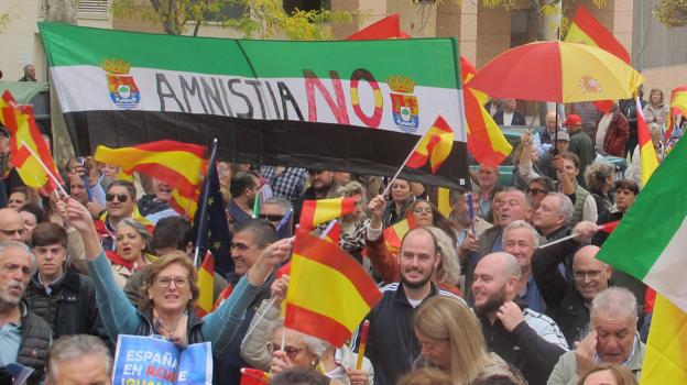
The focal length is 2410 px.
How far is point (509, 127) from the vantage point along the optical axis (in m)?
34.0

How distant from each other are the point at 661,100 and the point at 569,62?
61.3ft

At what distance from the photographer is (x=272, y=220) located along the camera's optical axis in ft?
56.0

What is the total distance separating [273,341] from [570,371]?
1354mm

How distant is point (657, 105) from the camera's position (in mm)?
38637

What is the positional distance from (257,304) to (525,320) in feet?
4.97

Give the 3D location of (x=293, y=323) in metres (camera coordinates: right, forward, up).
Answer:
(-0.22, 10.56, -0.58)

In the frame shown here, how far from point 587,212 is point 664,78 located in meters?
56.6

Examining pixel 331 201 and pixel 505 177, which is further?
pixel 505 177

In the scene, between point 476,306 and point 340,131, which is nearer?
point 476,306

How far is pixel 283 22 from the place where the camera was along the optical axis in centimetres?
3577

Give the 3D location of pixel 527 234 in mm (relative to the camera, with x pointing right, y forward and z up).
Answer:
(1133, 14778, -260)

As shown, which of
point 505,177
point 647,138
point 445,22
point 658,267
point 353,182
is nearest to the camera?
point 658,267

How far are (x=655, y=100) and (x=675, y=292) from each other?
30.3m

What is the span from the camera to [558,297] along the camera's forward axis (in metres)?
14.0

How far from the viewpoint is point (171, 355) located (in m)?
10.8

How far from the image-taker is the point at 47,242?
43.2 ft

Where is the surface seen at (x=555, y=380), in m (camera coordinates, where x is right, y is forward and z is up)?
(0.96, 10.95, -0.85)

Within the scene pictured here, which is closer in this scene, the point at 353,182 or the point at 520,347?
the point at 520,347

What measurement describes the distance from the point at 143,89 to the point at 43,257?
11.8 ft

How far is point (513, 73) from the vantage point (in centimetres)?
2087

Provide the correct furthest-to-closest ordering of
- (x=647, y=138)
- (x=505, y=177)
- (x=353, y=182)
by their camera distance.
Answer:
(x=505, y=177) > (x=353, y=182) > (x=647, y=138)

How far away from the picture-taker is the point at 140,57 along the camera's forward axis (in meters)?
16.6
